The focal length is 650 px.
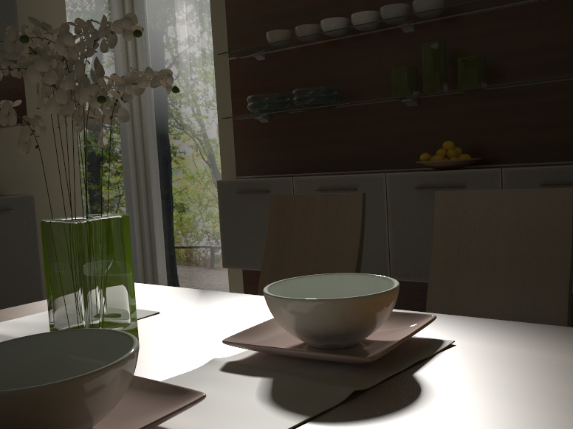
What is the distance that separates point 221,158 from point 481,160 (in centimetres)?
193

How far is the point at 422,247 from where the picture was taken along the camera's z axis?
3.33 m

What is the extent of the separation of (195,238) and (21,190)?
4.27ft

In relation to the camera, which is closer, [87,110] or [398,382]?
[398,382]

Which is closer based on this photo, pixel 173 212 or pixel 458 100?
pixel 458 100

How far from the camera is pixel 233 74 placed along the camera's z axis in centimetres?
446

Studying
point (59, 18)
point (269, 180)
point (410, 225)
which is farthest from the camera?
point (59, 18)

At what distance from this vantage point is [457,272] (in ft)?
5.58

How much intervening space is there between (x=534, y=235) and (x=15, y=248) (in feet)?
11.0

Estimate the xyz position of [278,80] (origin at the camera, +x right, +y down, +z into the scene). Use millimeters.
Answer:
(-50, -865, 4228)

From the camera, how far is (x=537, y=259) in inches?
62.7

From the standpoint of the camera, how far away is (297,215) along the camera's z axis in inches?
80.9

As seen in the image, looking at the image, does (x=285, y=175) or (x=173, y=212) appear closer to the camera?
(x=285, y=175)

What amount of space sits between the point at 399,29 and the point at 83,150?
2.59 meters

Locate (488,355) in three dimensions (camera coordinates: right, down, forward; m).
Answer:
(0.32, 0.23, 1.04)

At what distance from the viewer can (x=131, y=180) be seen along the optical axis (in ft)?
17.4

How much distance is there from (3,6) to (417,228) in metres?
2.82

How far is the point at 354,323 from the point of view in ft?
3.37

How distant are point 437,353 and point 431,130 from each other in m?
2.68

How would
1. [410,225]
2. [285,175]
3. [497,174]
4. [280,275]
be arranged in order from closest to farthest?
[280,275] → [497,174] → [410,225] → [285,175]

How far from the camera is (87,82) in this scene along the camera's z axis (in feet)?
3.57

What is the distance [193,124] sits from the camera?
4.97 metres

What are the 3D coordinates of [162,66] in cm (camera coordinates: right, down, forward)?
(-97, -116, 513)
